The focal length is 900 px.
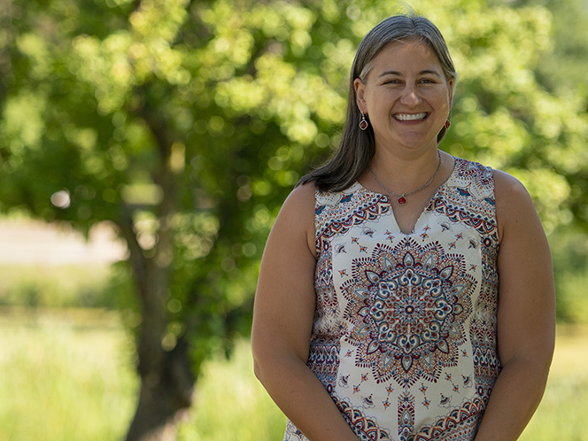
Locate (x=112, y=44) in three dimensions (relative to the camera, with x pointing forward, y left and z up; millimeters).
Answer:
(6002, 1220, 1180)

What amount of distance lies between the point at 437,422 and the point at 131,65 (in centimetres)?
490

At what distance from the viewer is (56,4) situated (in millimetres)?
7695

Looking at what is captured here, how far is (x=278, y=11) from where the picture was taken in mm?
6532

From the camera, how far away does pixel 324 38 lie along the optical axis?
6714mm

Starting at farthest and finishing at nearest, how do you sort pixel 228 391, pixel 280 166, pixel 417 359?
pixel 228 391, pixel 280 166, pixel 417 359

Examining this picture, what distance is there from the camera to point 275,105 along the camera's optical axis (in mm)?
6105

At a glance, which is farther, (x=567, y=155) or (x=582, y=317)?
(x=582, y=317)

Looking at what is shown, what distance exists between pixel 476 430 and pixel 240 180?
211 inches

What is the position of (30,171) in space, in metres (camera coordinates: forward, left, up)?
(6.76, 2.00, 0.37)

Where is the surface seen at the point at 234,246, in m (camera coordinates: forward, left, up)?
(7.30, 0.48, -0.21)

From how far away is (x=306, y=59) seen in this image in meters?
6.61

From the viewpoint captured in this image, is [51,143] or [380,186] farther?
[51,143]

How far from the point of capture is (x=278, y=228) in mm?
2095

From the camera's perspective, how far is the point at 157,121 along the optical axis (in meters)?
7.29

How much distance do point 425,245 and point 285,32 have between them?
4712 millimetres

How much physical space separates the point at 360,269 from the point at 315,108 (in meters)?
4.34

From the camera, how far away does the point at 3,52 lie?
7.24 metres

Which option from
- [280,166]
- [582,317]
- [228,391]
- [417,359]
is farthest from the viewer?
[582,317]

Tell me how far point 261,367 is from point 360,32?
4895 millimetres

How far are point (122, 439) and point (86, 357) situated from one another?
242 cm

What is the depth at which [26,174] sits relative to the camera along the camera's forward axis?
6.72 metres

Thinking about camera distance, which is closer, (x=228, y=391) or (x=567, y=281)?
(x=228, y=391)
